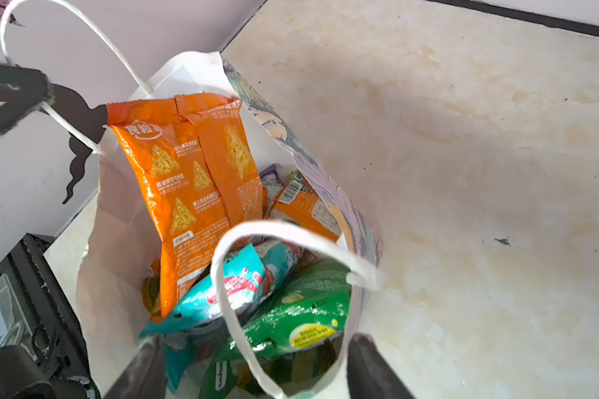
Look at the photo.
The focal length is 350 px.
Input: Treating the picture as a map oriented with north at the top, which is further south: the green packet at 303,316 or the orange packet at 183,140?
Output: the green packet
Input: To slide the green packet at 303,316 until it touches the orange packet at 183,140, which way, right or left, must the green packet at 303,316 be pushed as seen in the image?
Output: left
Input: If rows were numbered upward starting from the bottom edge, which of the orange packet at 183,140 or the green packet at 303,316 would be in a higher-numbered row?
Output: the orange packet
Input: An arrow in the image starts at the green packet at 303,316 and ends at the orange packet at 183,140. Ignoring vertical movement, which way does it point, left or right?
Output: left
